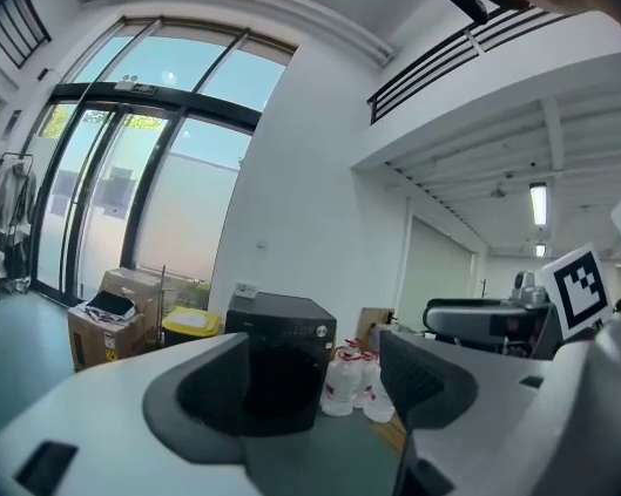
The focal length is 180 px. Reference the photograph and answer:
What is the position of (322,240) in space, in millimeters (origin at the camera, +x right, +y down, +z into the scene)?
(122, -74, 1827)

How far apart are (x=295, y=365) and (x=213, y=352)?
903 mm

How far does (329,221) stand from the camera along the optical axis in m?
1.864

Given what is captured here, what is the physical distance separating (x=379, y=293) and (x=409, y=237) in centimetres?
94.5

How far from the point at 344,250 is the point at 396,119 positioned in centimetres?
148.0

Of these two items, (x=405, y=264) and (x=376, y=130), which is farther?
(x=405, y=264)

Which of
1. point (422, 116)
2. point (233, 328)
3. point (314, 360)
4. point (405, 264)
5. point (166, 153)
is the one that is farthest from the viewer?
point (405, 264)

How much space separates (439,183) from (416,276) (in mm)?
1510

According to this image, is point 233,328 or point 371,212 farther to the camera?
point 371,212

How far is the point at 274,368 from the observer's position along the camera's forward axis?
762 mm

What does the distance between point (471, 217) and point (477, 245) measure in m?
1.552

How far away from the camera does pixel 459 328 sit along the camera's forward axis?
0.407 feet

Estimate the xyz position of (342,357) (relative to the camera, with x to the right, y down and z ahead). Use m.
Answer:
(0.228, 0.799, 1.156)

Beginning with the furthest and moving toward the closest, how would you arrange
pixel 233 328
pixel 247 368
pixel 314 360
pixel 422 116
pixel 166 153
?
1. pixel 166 153
2. pixel 422 116
3. pixel 314 360
4. pixel 233 328
5. pixel 247 368

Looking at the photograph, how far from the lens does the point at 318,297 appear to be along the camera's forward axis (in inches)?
70.90

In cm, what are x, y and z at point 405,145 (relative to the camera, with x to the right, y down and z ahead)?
(89.6, -97.3, 141.2)

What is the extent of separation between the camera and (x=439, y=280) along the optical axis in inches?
117.72

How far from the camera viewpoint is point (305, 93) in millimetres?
1739

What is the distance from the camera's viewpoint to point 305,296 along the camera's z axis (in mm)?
1748

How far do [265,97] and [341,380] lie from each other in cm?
306.5

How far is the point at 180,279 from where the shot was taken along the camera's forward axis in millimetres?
1528

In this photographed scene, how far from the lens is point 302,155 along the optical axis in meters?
1.736

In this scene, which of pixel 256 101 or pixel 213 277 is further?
pixel 256 101
